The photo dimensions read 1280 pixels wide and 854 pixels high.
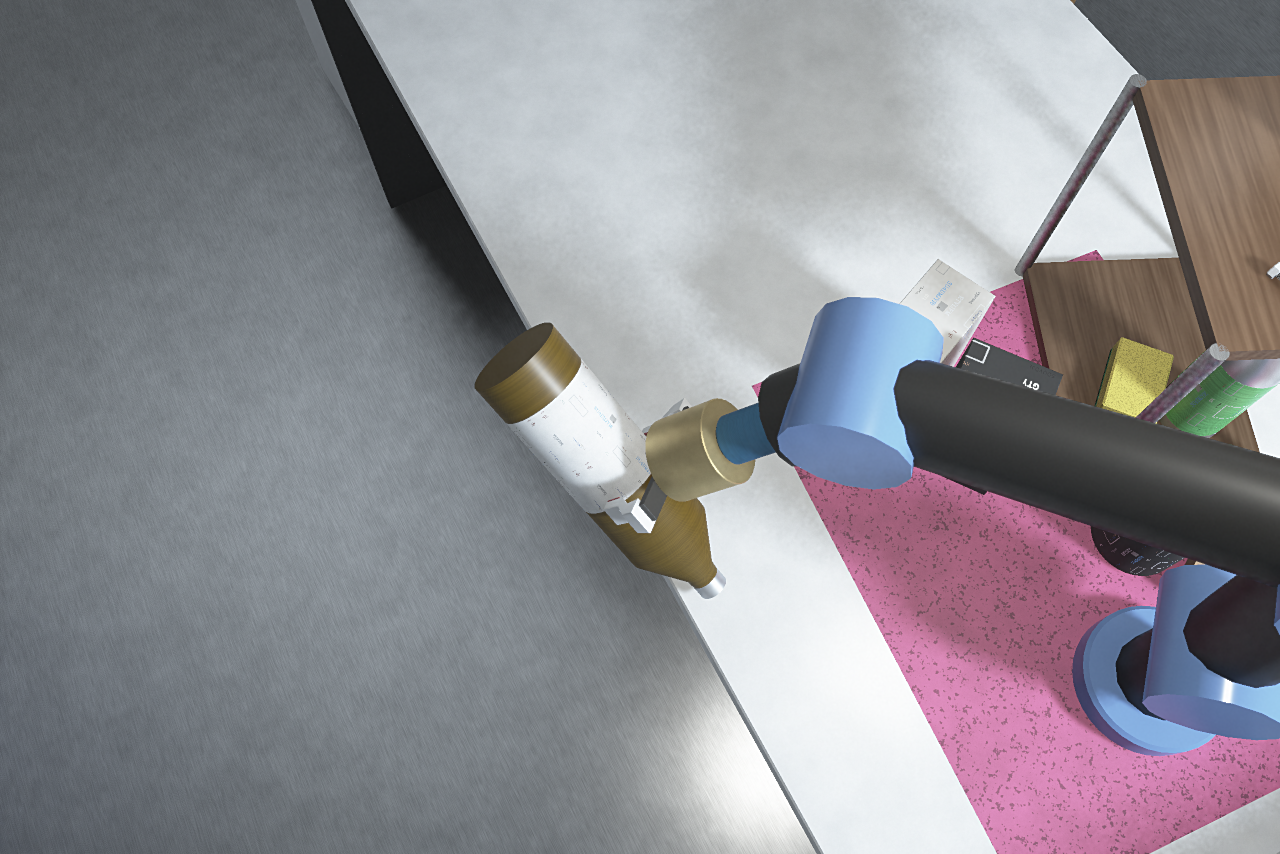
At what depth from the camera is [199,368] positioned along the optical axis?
2.144 m

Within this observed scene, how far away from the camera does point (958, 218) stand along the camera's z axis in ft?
3.981

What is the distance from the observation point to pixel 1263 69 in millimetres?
2448

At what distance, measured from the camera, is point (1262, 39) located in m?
2.485

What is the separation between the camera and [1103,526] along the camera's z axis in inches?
27.60

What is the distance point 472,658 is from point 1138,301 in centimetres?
127.7

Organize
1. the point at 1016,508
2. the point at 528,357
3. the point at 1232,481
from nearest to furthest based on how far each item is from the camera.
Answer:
the point at 1232,481, the point at 528,357, the point at 1016,508

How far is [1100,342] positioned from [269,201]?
183.0 cm

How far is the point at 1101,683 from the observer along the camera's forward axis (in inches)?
37.87

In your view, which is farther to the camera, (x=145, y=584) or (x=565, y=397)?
(x=145, y=584)

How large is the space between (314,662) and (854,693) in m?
1.224

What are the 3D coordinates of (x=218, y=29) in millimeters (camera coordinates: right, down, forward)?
(-1028, -970, 2517)

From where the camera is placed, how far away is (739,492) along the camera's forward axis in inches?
42.42

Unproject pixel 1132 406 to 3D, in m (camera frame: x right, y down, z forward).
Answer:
(0.508, -0.021, 1.064)

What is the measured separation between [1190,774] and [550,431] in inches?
26.61

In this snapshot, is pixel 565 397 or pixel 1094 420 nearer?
pixel 1094 420

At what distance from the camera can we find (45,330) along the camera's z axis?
2182 millimetres
